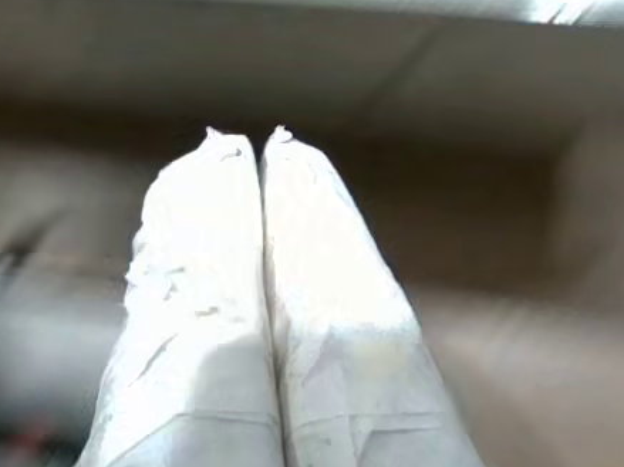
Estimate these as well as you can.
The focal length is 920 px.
the spot at (x=493, y=196) camera depth: 934 millimetres.
distance between the spot at (x=46, y=463) and the spot at (x=445, y=250): 440 millimetres.
the spot at (x=445, y=250) z-depth: 934 millimetres.
farther one between the spot at (x=614, y=351) and the spot at (x=46, y=463): The spot at (x=614, y=351).
nearer of the spot at (x=621, y=270) and the spot at (x=475, y=9): The spot at (x=475, y=9).
the spot at (x=614, y=351)–the spot at (x=621, y=270) distance: 76 millimetres.
